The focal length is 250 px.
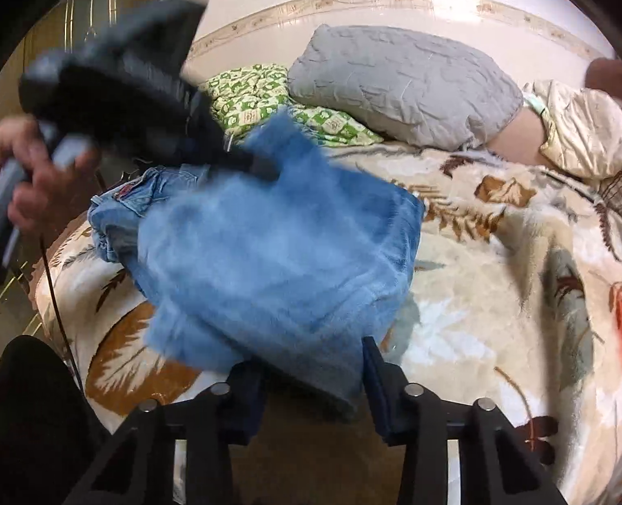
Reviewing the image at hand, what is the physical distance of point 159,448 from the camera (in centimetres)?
4.8

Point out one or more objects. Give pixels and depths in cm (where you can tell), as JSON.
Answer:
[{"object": "cable", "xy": [56, 308]}, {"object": "leaf-patterned bedspread", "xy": [473, 274], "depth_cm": 17.4}, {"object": "green patterned cloth", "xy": [261, 98], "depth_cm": 55.1}, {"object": "grey pillow", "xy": [403, 82], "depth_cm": 41.6}]

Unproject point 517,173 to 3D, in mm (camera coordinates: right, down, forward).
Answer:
(404, -169, 354)

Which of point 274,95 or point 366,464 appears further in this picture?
point 274,95

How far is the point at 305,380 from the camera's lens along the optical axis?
10.0 cm

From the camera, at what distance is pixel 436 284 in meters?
0.171

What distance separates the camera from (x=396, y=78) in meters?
0.423

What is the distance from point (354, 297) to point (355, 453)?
0.264ft

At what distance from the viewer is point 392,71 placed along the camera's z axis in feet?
1.409

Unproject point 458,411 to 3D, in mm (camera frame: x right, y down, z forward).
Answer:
(52, 54, 63)

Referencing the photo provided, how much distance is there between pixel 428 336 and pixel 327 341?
7.0 centimetres

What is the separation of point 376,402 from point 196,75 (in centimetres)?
139.3

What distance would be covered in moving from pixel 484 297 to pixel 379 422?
137 mm

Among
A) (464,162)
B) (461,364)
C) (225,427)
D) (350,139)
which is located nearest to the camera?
(225,427)

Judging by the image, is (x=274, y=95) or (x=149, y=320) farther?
(x=274, y=95)

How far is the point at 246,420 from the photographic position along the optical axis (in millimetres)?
63

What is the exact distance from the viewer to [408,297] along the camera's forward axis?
164 millimetres

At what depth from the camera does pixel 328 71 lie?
1.662 feet
